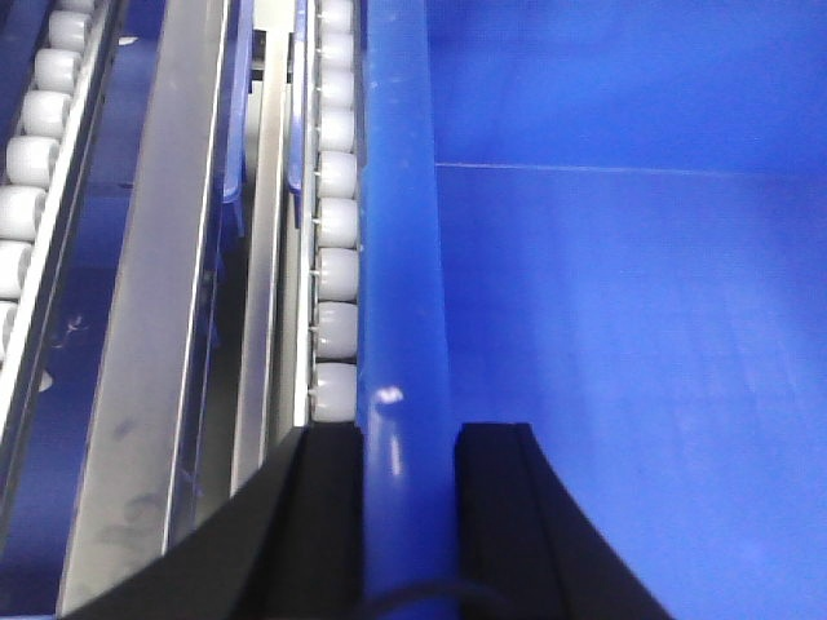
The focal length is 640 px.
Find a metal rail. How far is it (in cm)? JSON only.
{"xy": [167, 324], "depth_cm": 30.0}
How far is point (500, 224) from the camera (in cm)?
33.3
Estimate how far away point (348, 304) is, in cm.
32.5
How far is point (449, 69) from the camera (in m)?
0.286
